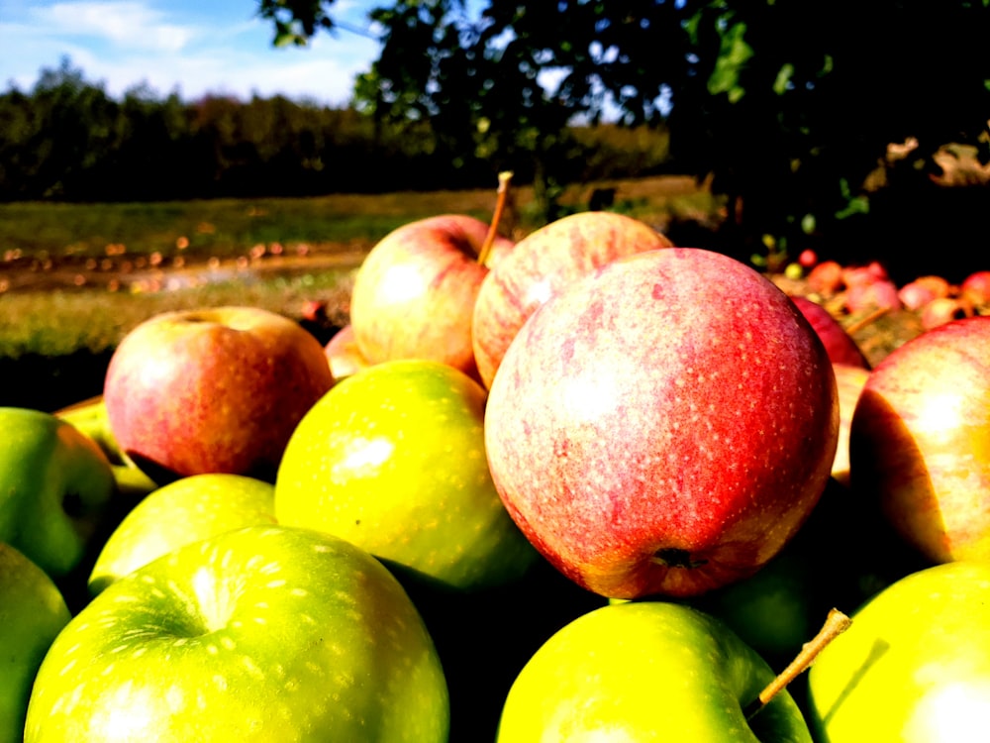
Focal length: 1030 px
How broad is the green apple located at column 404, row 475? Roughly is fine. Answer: Measured across, the green apple located at column 404, row 475 comes to 3 inches.
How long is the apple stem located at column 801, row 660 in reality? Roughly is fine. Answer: Physically, the apple stem located at column 801, row 660 is about 1 inch in length.
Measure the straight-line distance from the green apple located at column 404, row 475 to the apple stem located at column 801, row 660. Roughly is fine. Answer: The vector from the green apple located at column 404, row 475 to the apple stem located at column 801, row 660 has a length of 4 inches.
